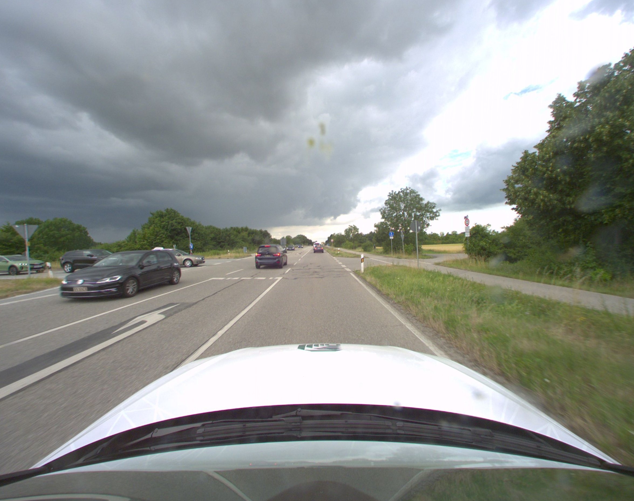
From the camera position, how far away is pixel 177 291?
9064 mm

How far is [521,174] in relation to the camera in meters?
11.7

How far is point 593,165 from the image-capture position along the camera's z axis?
10404 millimetres

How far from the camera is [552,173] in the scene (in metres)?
10.0

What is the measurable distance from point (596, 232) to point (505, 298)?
9991 millimetres

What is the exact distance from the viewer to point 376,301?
7.12m

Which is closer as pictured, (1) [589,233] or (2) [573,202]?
(2) [573,202]

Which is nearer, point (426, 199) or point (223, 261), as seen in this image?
point (223, 261)

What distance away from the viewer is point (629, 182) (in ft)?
29.1

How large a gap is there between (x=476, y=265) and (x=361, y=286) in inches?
414

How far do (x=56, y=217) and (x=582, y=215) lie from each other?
2562 inches

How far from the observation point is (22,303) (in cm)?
736

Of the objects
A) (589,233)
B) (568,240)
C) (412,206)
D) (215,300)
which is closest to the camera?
(215,300)

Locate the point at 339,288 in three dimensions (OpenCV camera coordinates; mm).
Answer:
(762, 1324, 9274)

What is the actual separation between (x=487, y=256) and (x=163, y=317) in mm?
20328

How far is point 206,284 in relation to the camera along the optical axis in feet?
35.0

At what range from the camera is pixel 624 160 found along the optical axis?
8.44 meters

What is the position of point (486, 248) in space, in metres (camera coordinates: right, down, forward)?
(12.06, -0.12, 18.70)

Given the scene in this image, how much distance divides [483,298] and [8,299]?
1369 cm

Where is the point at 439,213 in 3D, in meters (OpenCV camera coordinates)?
(15.60, -4.72, 33.45)

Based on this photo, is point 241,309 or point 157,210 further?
point 157,210

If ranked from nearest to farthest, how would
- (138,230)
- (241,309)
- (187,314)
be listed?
1. (187,314)
2. (241,309)
3. (138,230)

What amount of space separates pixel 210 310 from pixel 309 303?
8.02 feet
